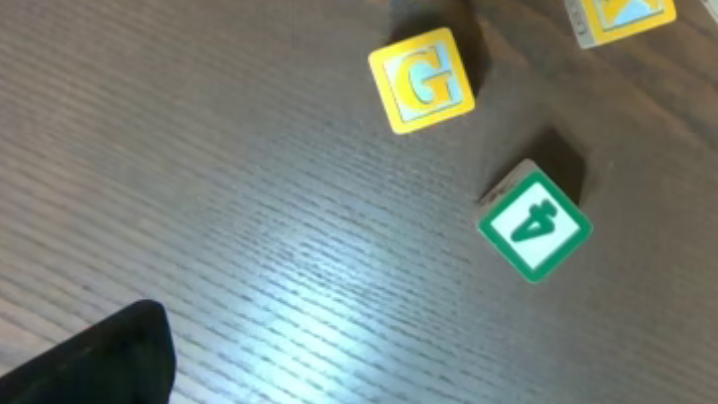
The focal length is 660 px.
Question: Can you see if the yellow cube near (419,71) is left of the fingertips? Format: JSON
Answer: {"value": true}

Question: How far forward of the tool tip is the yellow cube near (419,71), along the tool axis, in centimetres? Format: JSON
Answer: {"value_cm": 13.7}

